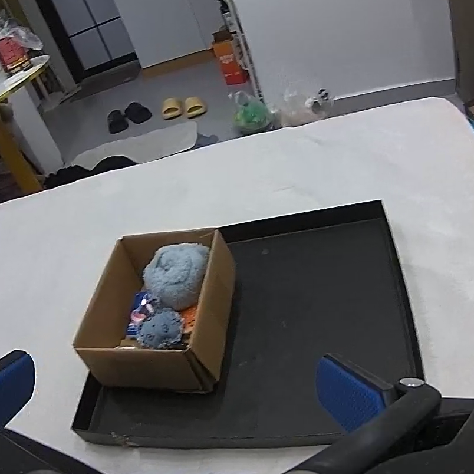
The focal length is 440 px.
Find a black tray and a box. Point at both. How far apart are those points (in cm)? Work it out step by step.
Black tray: pixel (321, 284), depth ~ 55.4 cm
Box: pixel (193, 369), depth ~ 45.4 cm
Offset in the image plane ~ 19.2 cm
Depth offset = 55.4 - 45.4 = 10.0 cm
Straight-line distance = sqrt(offset in the image plane**2 + depth offset**2) = sqrt(19.2**2 + 10.0**2) = 21.6 cm
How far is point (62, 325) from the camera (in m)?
0.686
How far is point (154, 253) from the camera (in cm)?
61.1
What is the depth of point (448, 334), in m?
0.433
